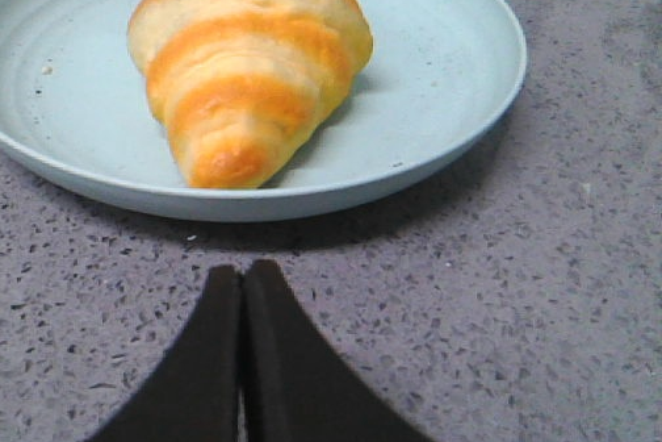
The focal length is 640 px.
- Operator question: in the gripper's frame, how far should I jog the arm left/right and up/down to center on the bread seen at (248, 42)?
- 0.1 centimeters to the right, 2.9 centimeters up
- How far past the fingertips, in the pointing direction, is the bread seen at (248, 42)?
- 9.4 centimeters
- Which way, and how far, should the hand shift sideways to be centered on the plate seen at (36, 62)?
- 8.1 centimeters to the left
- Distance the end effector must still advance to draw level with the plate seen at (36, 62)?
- 14.8 centimeters
